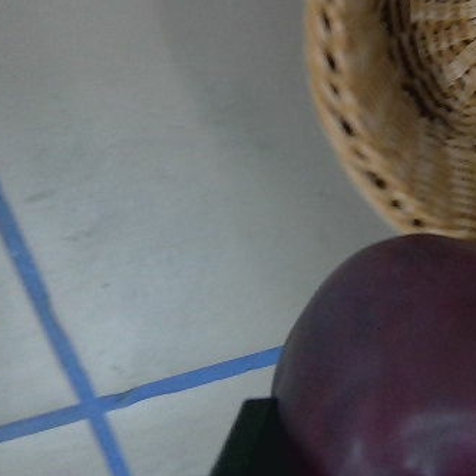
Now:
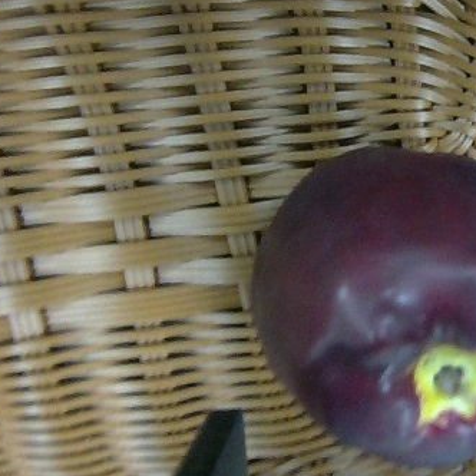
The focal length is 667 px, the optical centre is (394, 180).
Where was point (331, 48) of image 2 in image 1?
out of view
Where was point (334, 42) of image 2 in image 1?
out of view
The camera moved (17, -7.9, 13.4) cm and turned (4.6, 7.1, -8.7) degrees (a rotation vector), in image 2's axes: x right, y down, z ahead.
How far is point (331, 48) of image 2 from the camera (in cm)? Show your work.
In image 1: out of view, so can't triangulate
Depth by eye ~ 20.4 cm
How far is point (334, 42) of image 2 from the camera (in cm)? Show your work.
In image 1: out of view, so can't triangulate
Depth by eye ~ 20.2 cm
